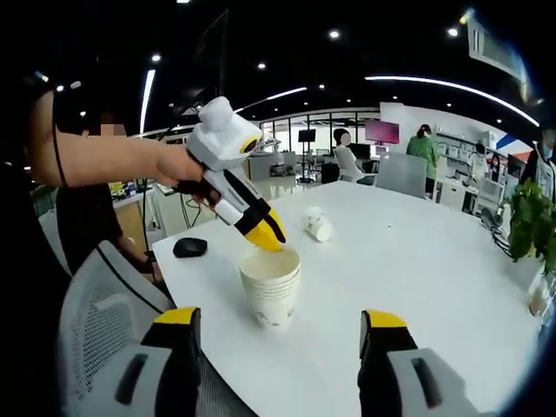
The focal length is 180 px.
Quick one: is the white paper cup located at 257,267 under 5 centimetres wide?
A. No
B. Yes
A. No
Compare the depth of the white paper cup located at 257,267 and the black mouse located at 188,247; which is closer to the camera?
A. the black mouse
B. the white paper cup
B. the white paper cup
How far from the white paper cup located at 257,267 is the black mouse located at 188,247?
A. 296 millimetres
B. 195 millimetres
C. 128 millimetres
A. 296 millimetres
